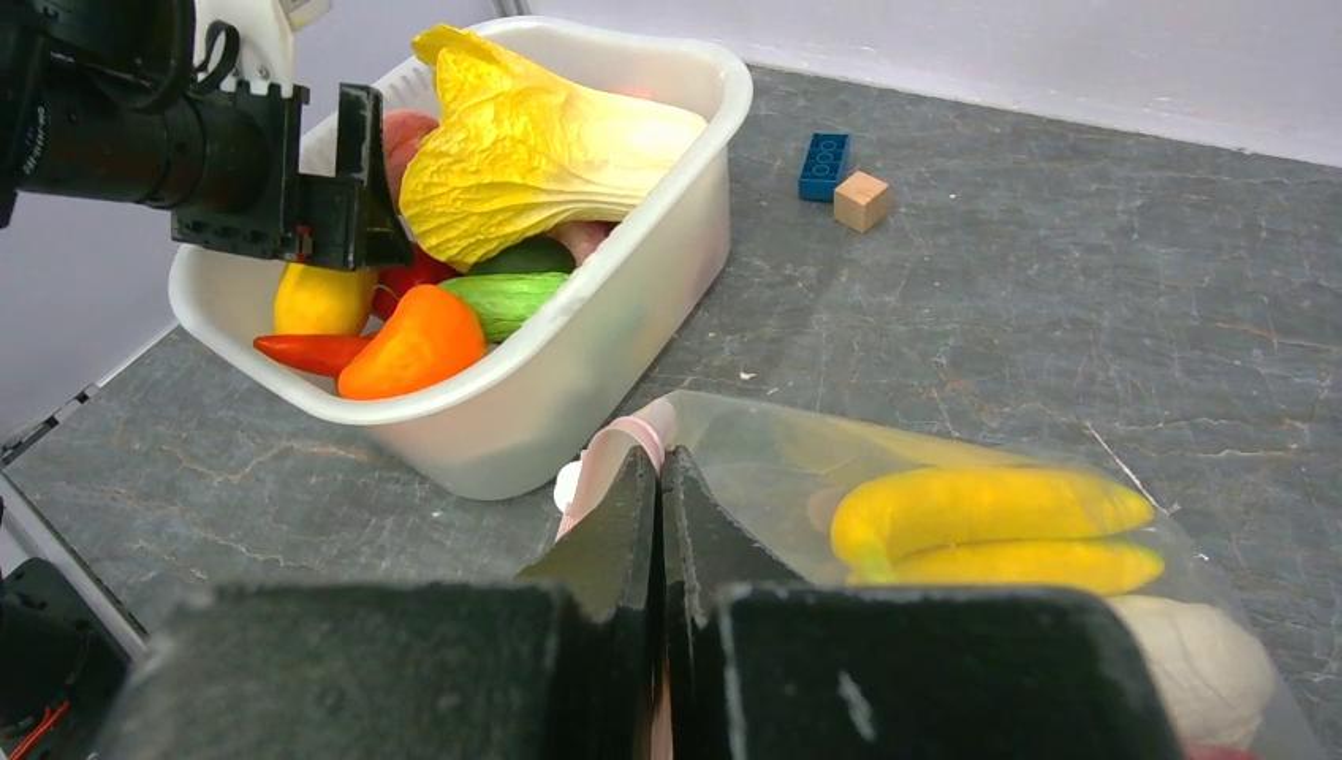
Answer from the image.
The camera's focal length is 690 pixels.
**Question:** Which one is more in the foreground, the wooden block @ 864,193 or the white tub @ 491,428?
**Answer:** the white tub

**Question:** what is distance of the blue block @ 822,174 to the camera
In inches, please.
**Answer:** about 21.6 inches

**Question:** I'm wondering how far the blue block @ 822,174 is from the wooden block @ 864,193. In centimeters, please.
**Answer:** about 4.9 centimeters

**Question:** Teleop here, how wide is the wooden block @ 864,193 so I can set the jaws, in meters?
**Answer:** about 0.045 meters

